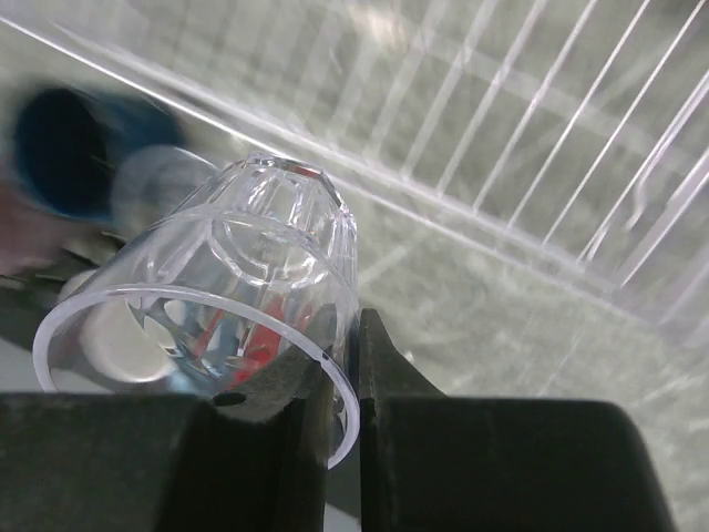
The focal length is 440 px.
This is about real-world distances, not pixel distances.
point (160, 145) ↔ point (173, 139) distance = 2.5 centimeters
point (345, 55) z distance from camera = 31.2 centimeters
depth reading for point (458, 67) = 30.4 centimeters
